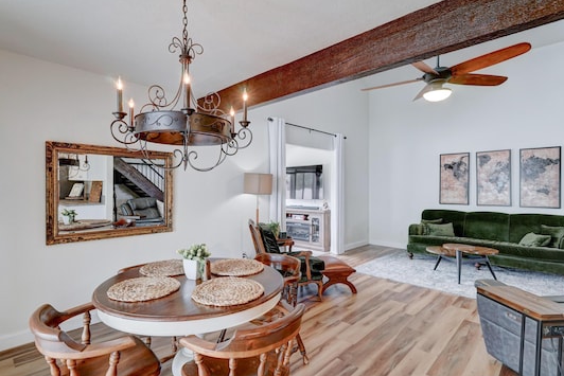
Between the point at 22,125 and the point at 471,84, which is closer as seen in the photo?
the point at 22,125

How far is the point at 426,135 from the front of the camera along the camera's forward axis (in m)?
6.70

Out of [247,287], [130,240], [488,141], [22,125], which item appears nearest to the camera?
[247,287]

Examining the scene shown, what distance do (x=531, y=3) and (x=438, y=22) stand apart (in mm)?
441

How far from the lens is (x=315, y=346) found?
104 inches

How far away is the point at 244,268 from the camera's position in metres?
2.26

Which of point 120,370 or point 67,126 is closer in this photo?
point 120,370

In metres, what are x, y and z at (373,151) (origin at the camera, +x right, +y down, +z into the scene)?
(2.33, -0.92, 7.49)

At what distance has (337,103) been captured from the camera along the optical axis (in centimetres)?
641

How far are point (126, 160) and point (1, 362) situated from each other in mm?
2031

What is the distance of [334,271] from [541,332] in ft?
7.91

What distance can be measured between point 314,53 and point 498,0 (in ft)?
4.09

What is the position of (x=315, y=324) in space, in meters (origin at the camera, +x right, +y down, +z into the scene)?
(0.35, 1.44, 3.05)

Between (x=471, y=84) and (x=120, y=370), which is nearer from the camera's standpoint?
(x=120, y=370)

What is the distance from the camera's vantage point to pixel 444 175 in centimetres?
642

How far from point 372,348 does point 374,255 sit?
12.3ft

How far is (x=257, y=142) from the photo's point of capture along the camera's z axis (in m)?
4.62

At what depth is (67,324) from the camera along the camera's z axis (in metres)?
2.77

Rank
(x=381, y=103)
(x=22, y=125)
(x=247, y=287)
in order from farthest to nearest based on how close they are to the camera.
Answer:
(x=381, y=103) > (x=22, y=125) > (x=247, y=287)

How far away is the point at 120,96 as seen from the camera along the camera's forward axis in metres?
1.56

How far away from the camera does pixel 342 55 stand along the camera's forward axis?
2299 millimetres

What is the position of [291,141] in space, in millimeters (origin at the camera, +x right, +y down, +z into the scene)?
(161, -858, 5346)

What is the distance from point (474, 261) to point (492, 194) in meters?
1.50
